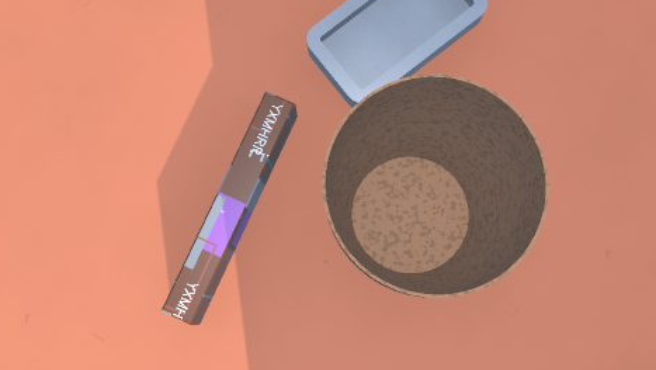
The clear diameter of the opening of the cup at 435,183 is 7.4 cm.
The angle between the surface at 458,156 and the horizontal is 80°.
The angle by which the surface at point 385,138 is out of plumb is 9°.
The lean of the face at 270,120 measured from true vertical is 90°.
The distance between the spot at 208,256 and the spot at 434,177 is 10.6 cm.
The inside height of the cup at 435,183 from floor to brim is 9.9 cm.
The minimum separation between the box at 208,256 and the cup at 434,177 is 3.4 cm.
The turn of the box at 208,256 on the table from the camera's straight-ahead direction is 27°.
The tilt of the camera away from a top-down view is 8°.
